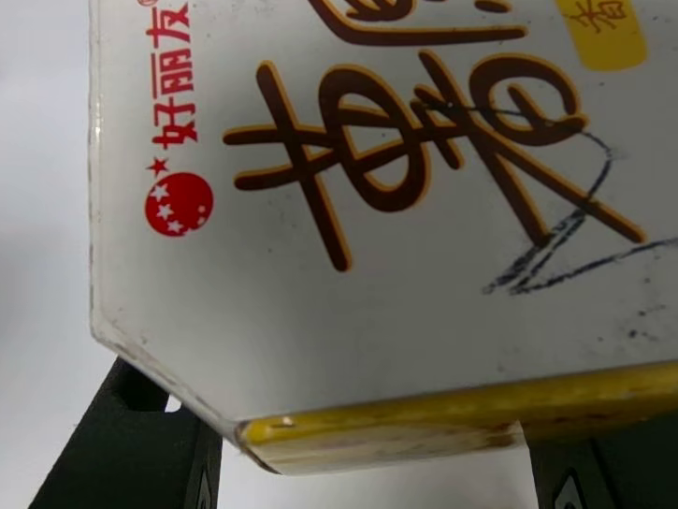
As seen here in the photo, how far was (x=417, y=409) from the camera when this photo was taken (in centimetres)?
6.7

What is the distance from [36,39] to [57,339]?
0.716 feet

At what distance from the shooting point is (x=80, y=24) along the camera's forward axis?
16.39 inches

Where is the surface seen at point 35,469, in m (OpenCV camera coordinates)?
(-0.154, 0.108, 0.299)

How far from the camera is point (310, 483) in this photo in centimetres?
30.7

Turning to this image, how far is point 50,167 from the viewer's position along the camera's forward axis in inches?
14.59

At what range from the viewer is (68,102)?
0.390 meters

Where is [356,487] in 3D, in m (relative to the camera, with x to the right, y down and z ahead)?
(0.009, 0.117, 0.307)

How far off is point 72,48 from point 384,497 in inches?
13.74

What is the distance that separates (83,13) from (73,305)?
218mm

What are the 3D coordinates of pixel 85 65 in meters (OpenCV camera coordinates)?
(-0.172, -0.127, 0.403)

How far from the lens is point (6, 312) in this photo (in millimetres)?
332

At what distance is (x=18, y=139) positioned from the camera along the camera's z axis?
37.7 centimetres

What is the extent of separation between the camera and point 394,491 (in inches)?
12.13

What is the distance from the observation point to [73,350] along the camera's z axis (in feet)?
1.067

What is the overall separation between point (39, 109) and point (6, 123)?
0.074ft
